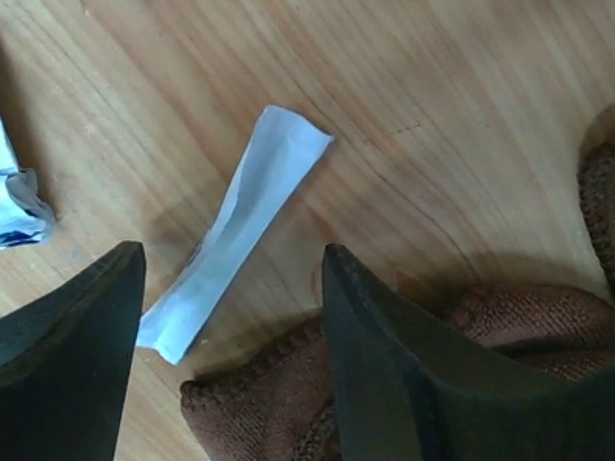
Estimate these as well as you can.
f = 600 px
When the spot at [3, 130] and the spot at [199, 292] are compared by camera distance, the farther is the spot at [199, 292].
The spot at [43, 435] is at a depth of 7.9 cm.
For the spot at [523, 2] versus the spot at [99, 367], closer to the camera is the spot at [99, 367].
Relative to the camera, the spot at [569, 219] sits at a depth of 15.5 cm.
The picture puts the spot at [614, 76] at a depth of 13.5 cm.
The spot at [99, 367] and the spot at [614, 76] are 12.3 cm apart.
